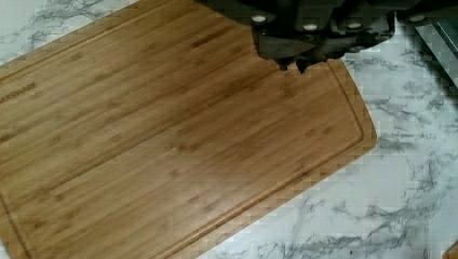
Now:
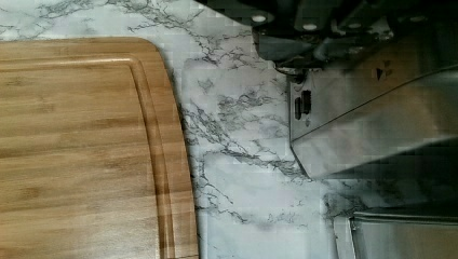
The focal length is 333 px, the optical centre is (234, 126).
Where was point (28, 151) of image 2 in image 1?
[223, 32]
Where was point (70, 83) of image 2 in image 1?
out of view
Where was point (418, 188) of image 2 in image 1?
out of view
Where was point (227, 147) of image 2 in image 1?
out of view
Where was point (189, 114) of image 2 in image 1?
out of view
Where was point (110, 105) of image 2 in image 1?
out of view
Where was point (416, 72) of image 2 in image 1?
out of view
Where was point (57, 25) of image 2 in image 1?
out of view
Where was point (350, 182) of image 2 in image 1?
out of view
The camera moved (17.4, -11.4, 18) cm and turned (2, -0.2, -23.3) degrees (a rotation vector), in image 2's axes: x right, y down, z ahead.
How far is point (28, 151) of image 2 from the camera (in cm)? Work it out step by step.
Same point in image 1: (223, 32)
Lens distortion: small
Corrected for the turn = (223, 32) rotated by (-2, 0.2, 23.3) degrees = (260, 48)
Parallax in x = 260 - 28 = 232 px
Pixels from centre = 260 - 234 = 26 px
Depth = (focal length * move right - pixels from centre * move ahead) / parallax = (333 * 17.4 - 26 * 18) / 232 = (5794.2 - 468) / 232 = 5326.2 / 232 = 23.0 cm
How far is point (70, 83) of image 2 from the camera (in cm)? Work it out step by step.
Same point in image 1: out of view, so can't triangulate
Estimated depth ≈ 24.5 cm
